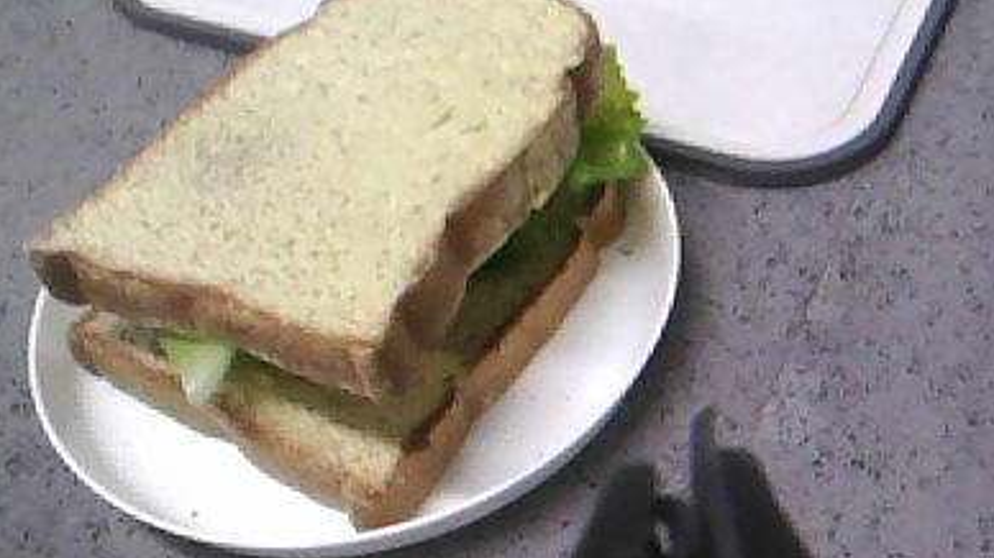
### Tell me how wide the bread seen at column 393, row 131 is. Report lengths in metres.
0.139

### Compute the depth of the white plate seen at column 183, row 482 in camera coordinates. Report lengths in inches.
13.2

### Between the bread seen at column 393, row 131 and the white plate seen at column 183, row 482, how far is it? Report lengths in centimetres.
10.8

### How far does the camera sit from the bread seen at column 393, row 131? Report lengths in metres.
0.338

